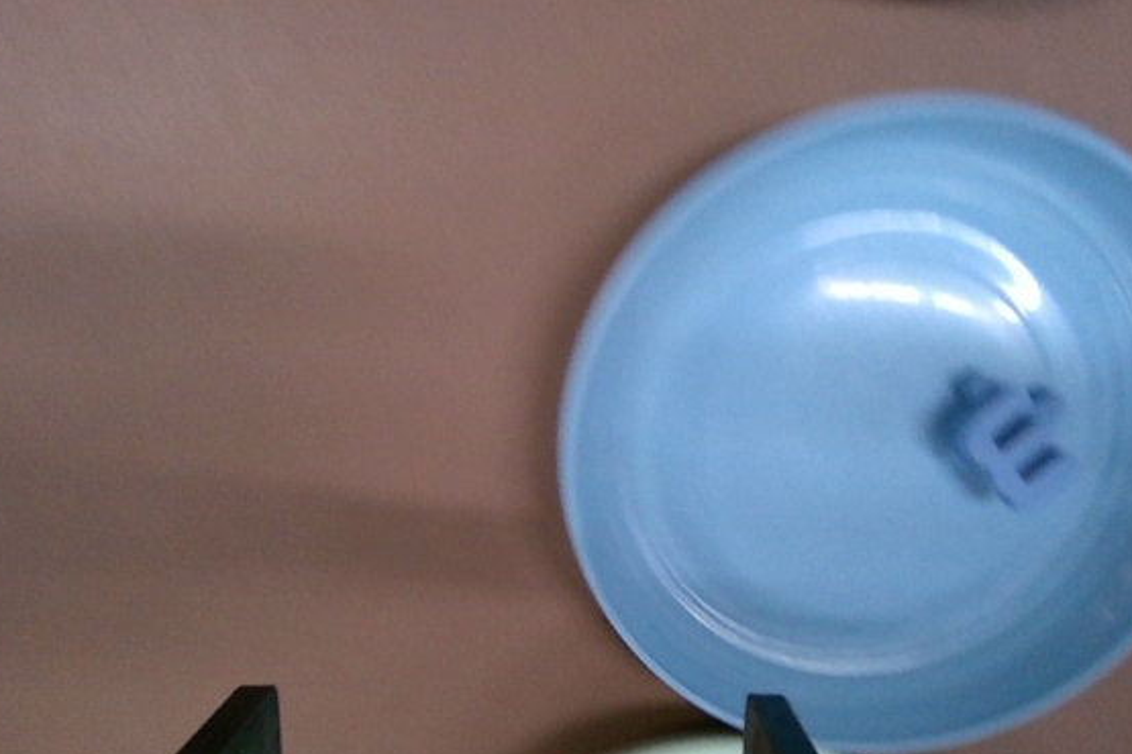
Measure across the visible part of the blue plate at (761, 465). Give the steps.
True size ~ 19.4 cm
Edge pixels: (884, 100), (884, 752)
Apparent size = 752 - 100 = 652 px
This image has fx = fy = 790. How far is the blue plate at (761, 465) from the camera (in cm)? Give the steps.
Depth = focal length * true size / apparent size = 790 * 19.4 / 652 = 23.5 cm
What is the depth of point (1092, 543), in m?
0.246
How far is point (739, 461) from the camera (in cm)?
25.0
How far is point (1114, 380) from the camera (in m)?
0.240
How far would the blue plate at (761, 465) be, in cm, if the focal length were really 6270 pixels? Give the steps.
Depth = focal length * true size / apparent size = 6270 * 19.4 / 652 = 186.6 cm
